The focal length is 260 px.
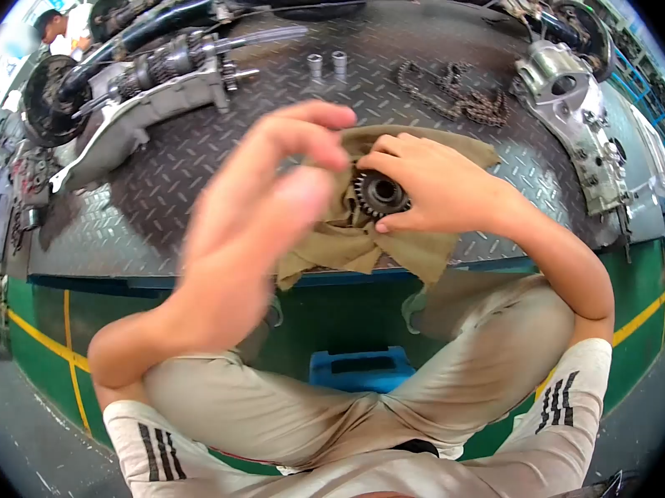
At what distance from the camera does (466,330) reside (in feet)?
1.170

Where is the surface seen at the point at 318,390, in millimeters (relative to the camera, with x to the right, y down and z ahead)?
(-24, 276, 442)

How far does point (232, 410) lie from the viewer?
11.17 inches

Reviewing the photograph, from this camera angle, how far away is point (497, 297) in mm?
326

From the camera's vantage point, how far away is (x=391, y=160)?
243 mm

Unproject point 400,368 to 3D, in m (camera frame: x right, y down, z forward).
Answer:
(0.208, 0.363, 0.698)

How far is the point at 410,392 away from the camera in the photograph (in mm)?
436

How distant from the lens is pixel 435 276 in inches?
10.90

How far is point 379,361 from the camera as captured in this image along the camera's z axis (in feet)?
2.481

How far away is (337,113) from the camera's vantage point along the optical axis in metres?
0.133

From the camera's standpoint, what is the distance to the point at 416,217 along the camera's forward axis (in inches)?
9.39
